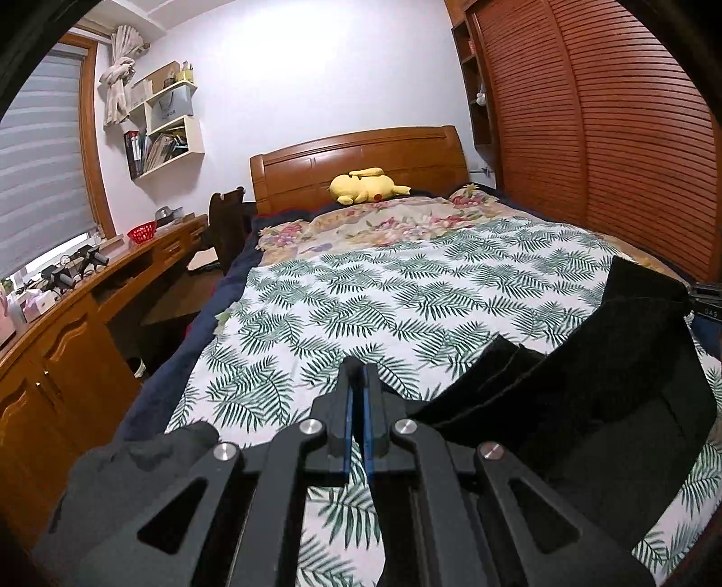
The image puts the headboard at 361,148 at a depth of 1.68 m.
The surface at 563,129 and the headboard at 361,148 sit about 1.28 m from each other.
Between the surface at 437,91 and the leaf-print cover at 405,293, the one closer to the camera is the leaf-print cover at 405,293.
From where the picture was taken, the surface at 382,478 is about 0.06 m away.
